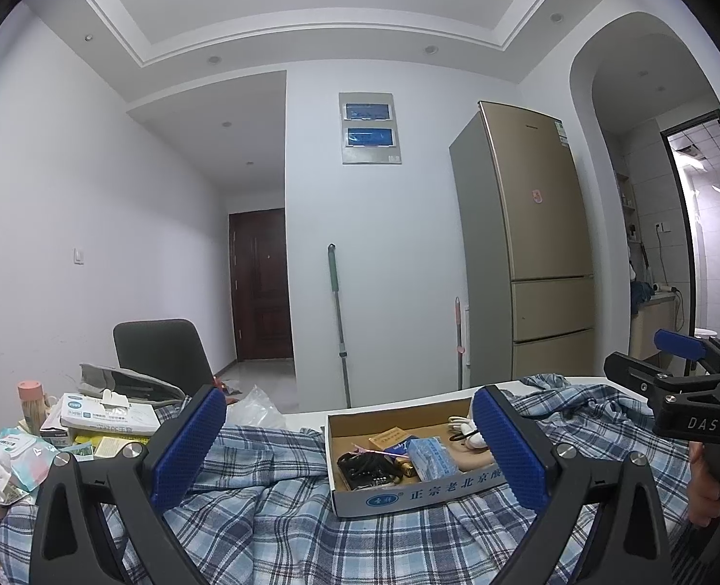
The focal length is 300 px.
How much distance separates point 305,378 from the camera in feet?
4.894

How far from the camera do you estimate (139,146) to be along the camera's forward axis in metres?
1.689

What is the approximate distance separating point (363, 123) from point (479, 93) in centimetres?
92.9

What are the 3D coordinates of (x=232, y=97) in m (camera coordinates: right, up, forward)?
(-0.929, 1.458, 1.704)

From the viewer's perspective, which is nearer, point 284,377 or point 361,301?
point 361,301

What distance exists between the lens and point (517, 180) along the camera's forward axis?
1.085m

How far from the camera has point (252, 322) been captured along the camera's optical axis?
4.064 metres

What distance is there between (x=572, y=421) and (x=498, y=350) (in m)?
0.933

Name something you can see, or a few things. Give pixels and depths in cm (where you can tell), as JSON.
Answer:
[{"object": "dark chair", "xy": [161, 353], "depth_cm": 81.8}, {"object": "mop handle", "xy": [338, 322], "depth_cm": 151.1}, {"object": "gold fridge", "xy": [539, 245], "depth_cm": 109.0}, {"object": "pink-capped jar", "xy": [31, 404]}]

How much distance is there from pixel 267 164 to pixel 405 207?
233.2 cm

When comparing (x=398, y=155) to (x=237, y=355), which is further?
(x=237, y=355)

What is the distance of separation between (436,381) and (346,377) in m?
0.499

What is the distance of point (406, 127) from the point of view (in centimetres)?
156.3

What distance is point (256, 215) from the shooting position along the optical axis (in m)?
4.085

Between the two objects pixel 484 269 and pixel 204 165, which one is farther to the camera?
pixel 204 165

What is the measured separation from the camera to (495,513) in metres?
0.215

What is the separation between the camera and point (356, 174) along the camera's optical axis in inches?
60.66

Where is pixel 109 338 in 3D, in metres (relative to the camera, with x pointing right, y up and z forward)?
(-1.639, -0.293, 1.420)
